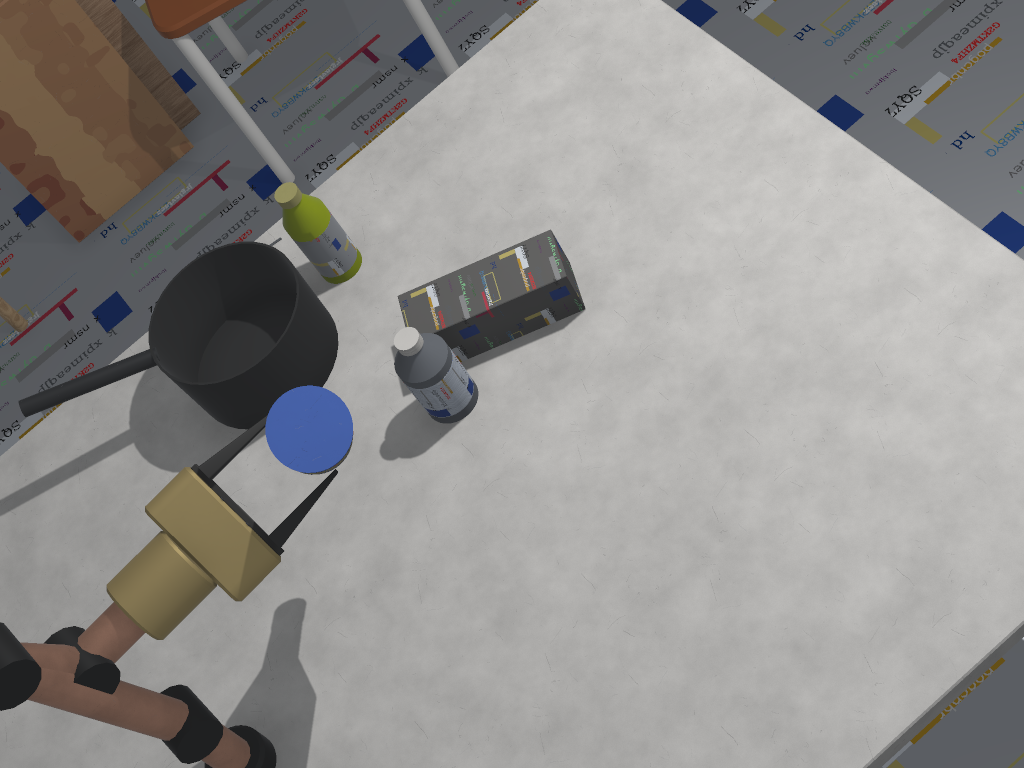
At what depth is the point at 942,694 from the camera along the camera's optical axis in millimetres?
1616

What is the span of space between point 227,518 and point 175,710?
221 mm

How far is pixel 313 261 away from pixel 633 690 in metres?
0.700

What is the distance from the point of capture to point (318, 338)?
203.9cm

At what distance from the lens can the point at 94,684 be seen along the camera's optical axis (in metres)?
1.583

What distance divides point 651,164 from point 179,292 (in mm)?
597

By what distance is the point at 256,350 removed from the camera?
2.127m

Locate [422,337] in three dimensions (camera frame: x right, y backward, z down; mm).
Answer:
(-99, -1896, -52)

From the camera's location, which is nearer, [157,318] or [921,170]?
[157,318]

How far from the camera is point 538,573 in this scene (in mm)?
1833

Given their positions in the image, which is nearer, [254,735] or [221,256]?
[254,735]

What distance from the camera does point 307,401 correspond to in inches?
58.57

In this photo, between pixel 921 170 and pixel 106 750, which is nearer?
pixel 106 750

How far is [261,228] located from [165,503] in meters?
1.723

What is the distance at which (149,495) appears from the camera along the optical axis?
2076mm

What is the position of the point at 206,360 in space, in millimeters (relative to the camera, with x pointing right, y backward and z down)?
(-384, -2148, -30)

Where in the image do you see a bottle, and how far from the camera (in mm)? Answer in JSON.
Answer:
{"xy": [309, 430], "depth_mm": 1486}

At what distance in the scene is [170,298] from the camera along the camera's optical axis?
6.848 feet
